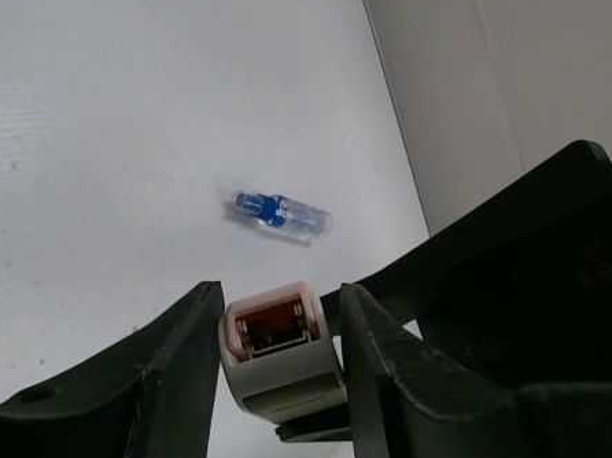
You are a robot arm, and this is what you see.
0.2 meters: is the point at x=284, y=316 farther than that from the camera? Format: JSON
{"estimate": false}
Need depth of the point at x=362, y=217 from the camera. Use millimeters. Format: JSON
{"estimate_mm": 689}
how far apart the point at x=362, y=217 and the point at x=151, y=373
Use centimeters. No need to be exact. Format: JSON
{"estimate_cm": 61}
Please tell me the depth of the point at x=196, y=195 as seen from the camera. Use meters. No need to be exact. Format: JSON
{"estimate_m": 0.46}
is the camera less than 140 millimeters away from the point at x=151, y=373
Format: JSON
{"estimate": true}
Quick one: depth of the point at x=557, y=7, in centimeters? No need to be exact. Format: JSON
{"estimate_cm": 76}
